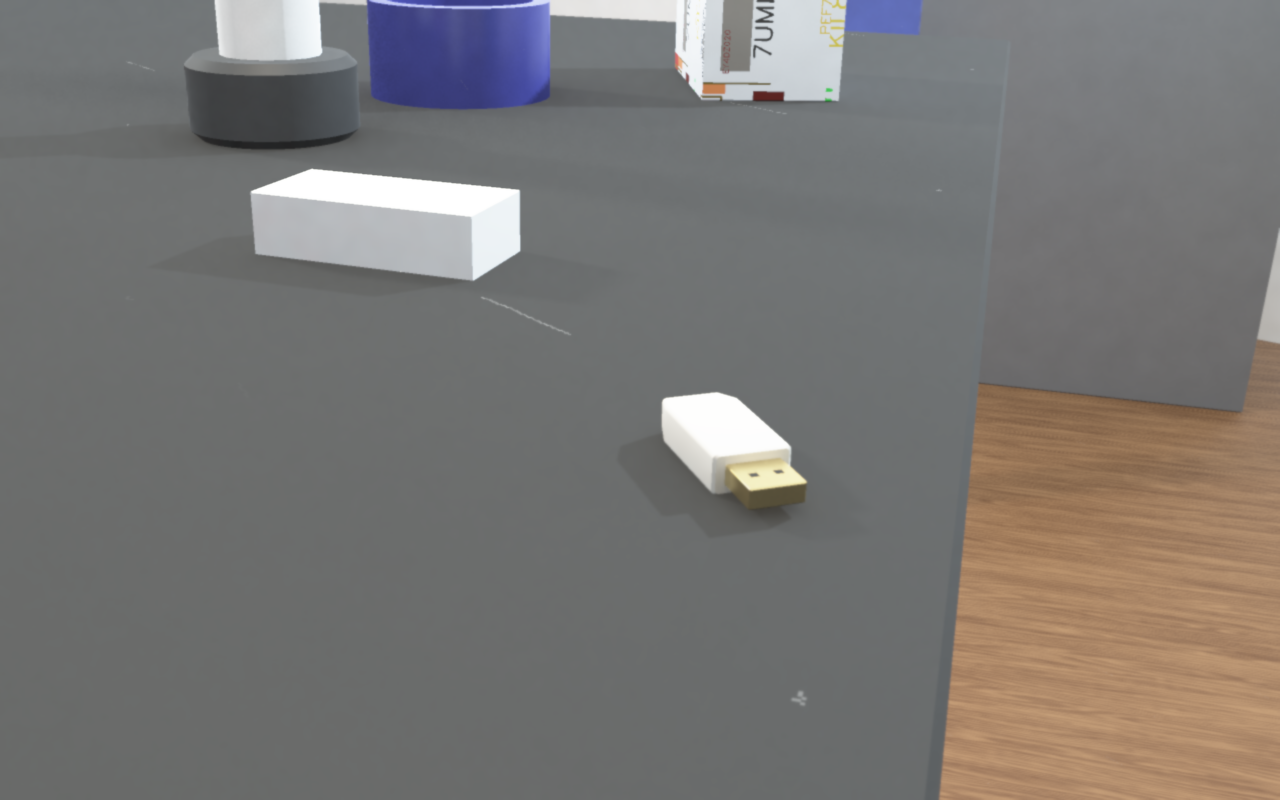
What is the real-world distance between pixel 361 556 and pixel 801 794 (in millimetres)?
96

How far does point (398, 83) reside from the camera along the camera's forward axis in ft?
2.203

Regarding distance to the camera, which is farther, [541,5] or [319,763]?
[541,5]

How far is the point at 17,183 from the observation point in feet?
1.637

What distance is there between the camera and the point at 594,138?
0.607 metres

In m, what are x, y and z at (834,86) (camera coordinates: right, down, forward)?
(0.102, -0.165, 0.713)

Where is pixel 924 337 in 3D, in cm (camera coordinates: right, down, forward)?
(7.6, -1.7, 36.1)

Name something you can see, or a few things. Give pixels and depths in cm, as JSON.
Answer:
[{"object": "block", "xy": [387, 223], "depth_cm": 40.1}]

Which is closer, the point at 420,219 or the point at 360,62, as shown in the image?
the point at 420,219

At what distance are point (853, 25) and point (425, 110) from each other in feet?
4.994

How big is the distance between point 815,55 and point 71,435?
50.6cm

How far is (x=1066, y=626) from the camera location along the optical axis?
200.5 centimetres

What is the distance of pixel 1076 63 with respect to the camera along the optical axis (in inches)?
104.78

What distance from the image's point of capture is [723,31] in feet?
2.289

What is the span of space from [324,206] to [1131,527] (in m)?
2.142

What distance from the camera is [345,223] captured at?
406mm

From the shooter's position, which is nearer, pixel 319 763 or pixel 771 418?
pixel 319 763

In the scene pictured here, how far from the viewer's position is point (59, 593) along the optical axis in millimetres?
226
